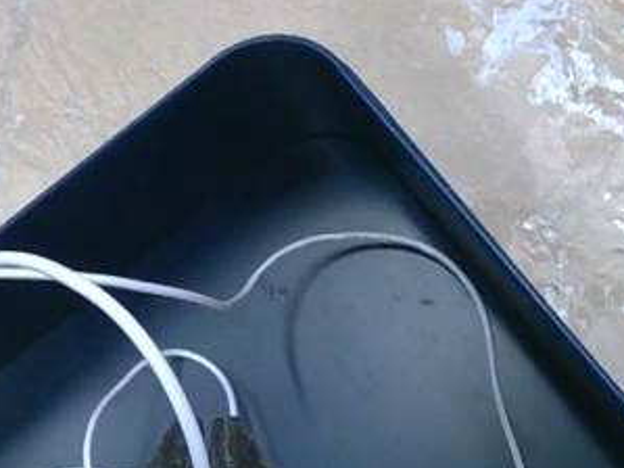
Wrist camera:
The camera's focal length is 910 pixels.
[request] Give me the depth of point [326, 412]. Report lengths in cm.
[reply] The camera is 22.9 cm from point [326, 412].
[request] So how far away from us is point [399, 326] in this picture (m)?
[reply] Around 0.232 m.
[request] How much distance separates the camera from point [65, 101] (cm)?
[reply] Somewhere near 27.8 cm.
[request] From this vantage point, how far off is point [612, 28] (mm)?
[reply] 247 mm, roughly.
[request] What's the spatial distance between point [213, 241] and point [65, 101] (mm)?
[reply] roughly 71 mm
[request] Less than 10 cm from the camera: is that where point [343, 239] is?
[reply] No
